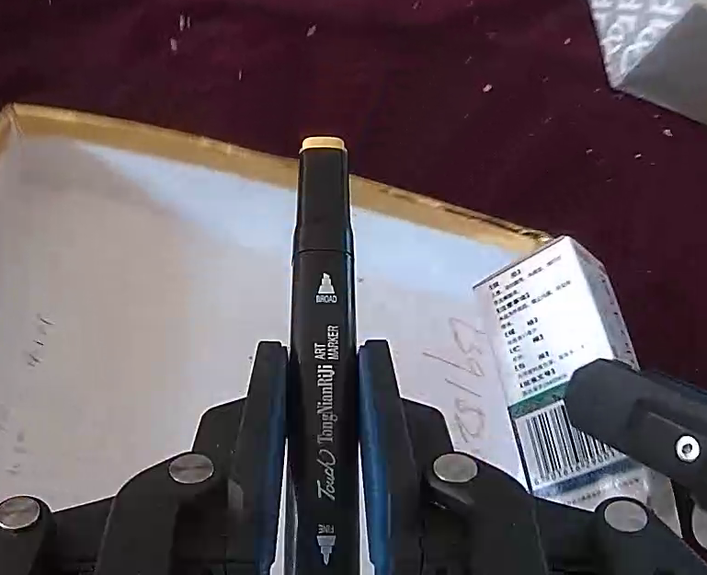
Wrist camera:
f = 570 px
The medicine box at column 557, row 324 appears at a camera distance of 18.0 centimeters.
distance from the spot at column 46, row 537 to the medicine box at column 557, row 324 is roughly 16.1 centimeters
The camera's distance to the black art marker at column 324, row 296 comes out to 12.0 centimeters.
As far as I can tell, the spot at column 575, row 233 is 26.8 centimeters from the camera.
